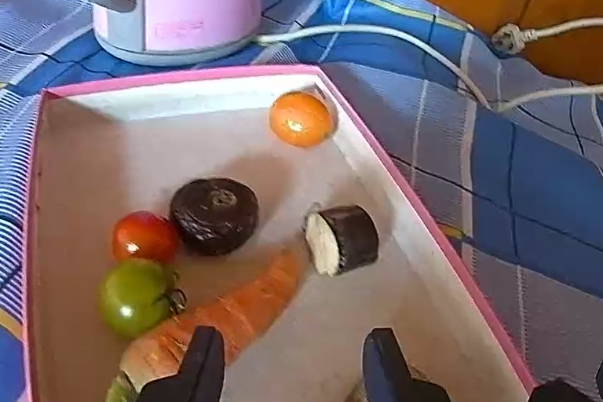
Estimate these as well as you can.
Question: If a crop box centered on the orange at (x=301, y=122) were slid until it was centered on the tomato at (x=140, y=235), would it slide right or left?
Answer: left

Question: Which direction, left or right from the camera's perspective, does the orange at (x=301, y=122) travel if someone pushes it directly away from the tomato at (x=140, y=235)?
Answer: right

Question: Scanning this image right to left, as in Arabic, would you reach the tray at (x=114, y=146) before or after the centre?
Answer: after

